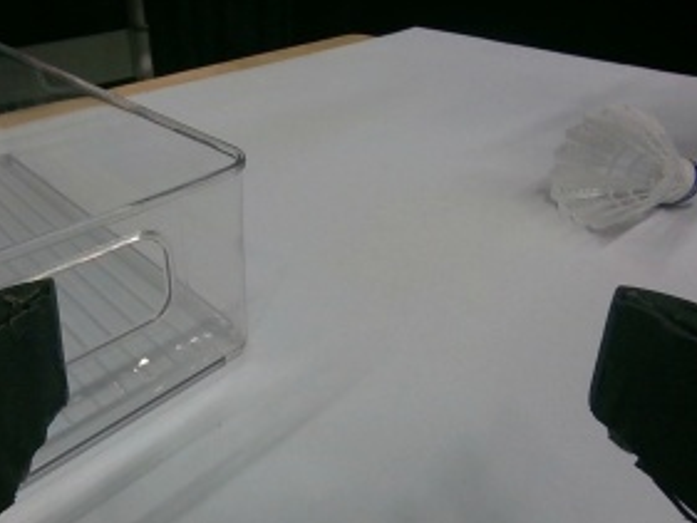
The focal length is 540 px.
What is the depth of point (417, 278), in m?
0.247
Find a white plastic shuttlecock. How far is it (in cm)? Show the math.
Location: (594, 187)
Opposite edges: (604, 111), (641, 216)
Span in the image = sqrt((641 - 604)**2 + (216 - 111)**2) = 111 px
Real span ~ 5.9 cm
Distance from the camera = focal length * real span / span in the image = 540 * 5.9 / 111 = 28.7 cm
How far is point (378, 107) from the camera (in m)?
0.436
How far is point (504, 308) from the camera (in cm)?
23.0
